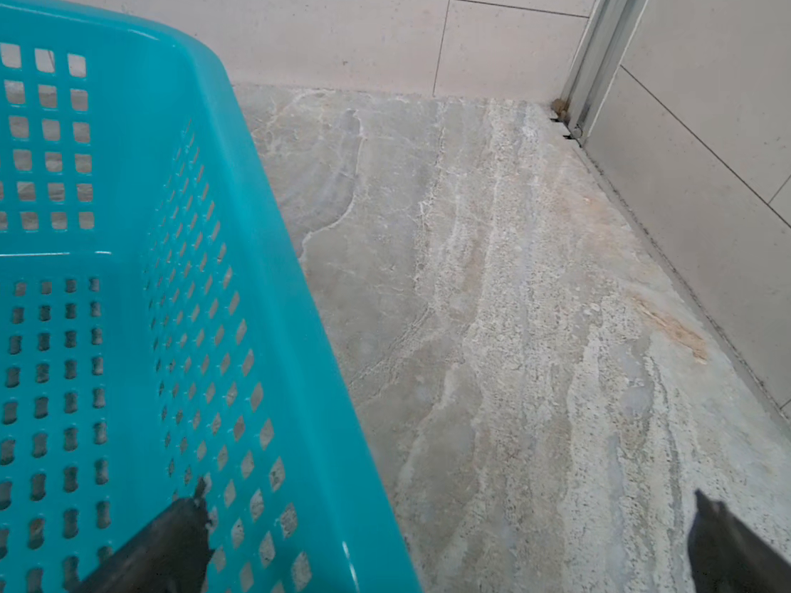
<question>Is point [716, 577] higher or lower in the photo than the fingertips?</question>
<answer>lower</answer>
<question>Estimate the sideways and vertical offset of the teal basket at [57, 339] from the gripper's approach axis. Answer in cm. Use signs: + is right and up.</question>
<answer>(-17.0, -3.9)</answer>
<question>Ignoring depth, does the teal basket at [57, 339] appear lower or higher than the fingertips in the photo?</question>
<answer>higher</answer>
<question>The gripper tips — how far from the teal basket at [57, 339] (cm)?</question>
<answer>20.2</answer>
